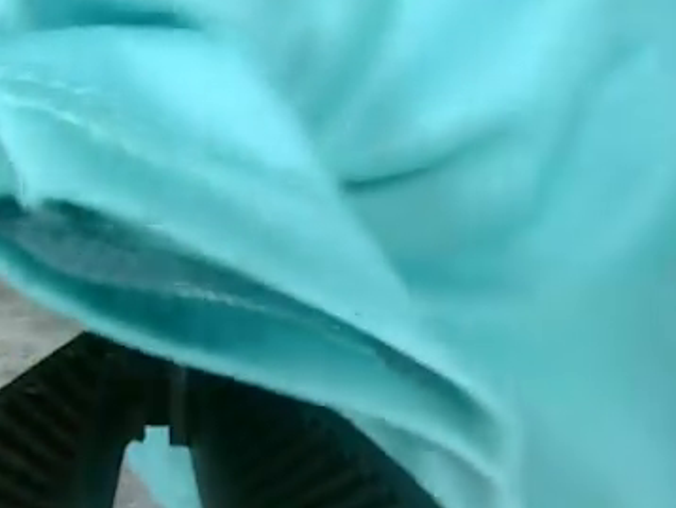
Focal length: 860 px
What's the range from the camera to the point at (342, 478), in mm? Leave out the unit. 99
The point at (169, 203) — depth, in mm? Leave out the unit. 107
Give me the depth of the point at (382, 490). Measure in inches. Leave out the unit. 3.8
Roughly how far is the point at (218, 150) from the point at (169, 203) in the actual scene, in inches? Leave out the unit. 0.4
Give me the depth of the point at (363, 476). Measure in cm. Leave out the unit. 10.0
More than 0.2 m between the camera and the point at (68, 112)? No
